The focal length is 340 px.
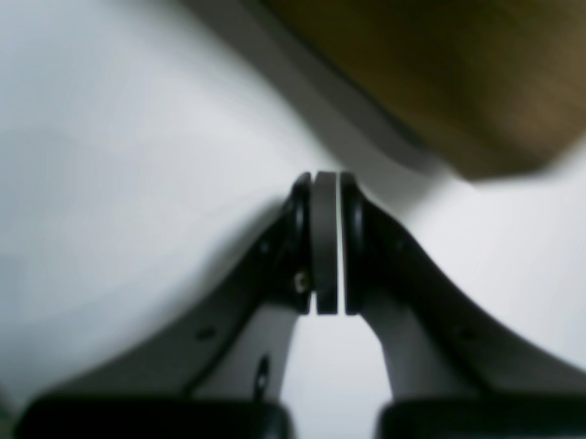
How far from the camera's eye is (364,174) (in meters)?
0.143

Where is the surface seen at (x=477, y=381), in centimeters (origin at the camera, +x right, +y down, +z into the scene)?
(2.6, 2.3, 4.5)

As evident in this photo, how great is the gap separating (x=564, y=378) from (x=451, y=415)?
0.023 m

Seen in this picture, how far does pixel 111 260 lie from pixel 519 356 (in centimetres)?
12.9

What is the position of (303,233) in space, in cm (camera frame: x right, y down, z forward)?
(0.3, 0.4, 9.6)

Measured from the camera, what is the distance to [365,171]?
0.142 m

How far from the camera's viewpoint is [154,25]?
0.117m

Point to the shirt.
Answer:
(488, 80)

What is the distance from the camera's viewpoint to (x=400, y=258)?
0.250ft

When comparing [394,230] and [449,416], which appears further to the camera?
[394,230]

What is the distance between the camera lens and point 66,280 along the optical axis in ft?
0.418

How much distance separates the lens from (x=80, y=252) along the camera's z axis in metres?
0.127

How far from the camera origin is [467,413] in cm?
3.6

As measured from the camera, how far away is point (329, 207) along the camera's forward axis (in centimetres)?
9.3

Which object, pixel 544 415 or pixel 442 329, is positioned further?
pixel 442 329

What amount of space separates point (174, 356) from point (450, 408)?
41 millimetres

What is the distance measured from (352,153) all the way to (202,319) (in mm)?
98
